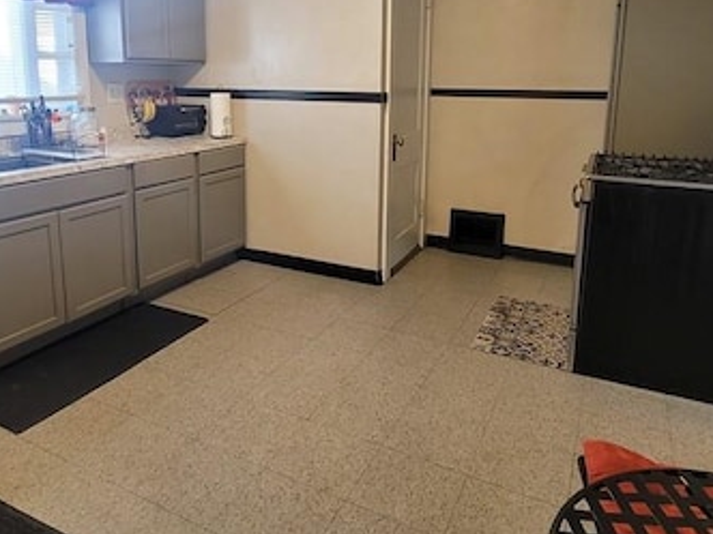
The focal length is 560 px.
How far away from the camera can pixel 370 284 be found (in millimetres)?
3699

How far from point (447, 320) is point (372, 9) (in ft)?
6.07

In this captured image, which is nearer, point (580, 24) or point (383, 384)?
point (383, 384)

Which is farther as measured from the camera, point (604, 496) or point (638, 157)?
point (638, 157)

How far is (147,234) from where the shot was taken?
3098mm

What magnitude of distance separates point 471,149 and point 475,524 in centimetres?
280

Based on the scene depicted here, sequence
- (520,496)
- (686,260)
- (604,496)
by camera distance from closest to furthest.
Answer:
(604,496) → (520,496) → (686,260)

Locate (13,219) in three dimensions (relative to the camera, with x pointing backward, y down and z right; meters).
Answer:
(-2.34, -0.21, -1.52)

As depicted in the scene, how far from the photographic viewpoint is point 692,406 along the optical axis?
2.60 metres

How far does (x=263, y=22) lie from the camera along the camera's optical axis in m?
3.45

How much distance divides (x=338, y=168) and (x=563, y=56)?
1.67 meters

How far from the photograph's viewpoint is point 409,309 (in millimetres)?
3364

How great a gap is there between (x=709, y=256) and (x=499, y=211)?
179 centimetres

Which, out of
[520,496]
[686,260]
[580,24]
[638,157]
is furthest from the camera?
[580,24]

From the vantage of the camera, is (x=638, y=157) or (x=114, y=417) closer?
(x=114, y=417)

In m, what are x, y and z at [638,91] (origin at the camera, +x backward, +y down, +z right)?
(-2.89, -0.92, 1.43)

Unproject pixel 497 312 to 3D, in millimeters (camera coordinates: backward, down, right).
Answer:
(-3374, 225, 785)

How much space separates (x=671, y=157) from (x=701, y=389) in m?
1.12

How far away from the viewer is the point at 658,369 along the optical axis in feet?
8.76

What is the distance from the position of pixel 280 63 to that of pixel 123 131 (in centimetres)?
115

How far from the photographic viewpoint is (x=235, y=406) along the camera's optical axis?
239 centimetres

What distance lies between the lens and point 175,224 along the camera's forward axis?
3.29 metres

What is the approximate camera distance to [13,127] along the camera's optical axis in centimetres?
286
